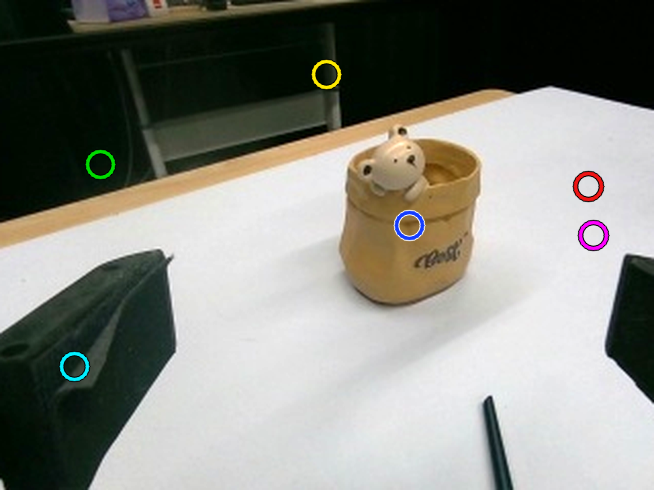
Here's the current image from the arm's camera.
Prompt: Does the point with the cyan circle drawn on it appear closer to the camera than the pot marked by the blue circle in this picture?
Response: yes

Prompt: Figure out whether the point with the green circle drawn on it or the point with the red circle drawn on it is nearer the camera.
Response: the point with the red circle drawn on it

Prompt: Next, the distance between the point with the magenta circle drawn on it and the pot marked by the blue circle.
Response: about 16.9 cm

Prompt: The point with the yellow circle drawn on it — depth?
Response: about 177.9 cm

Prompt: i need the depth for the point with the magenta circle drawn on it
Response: about 31.4 cm

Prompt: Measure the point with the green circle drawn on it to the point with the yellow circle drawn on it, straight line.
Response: about 91.7 cm

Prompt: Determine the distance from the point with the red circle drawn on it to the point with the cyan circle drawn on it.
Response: about 41.4 cm

